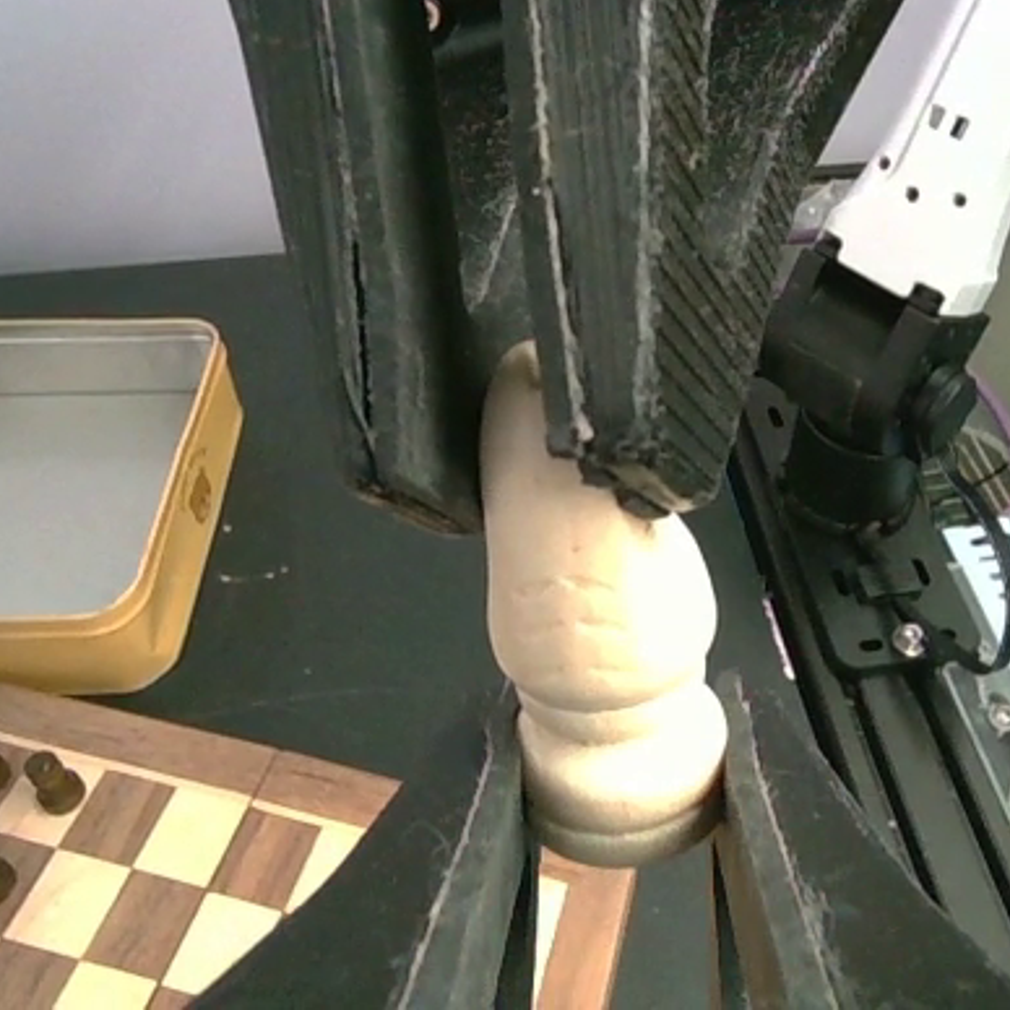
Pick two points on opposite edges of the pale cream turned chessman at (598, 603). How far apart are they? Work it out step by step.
True span: about 1.7 cm
Endpoints: (487, 613), (713, 593)
Span in the image = sqrt((713 - 487)^2 + (613 - 593)^2) = 227 px
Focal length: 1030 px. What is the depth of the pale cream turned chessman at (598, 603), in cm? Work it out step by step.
Distance from the camera = focal length * true span / span in the image = 1030 * 1.7 / 227 = 7.7 cm
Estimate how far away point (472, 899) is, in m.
0.06
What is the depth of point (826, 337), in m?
0.42
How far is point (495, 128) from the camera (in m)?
0.10
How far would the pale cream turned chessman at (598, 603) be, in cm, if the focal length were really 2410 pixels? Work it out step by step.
Distance from the camera = focal length * true span / span in the image = 2410 * 1.7 / 227 = 18.0 cm
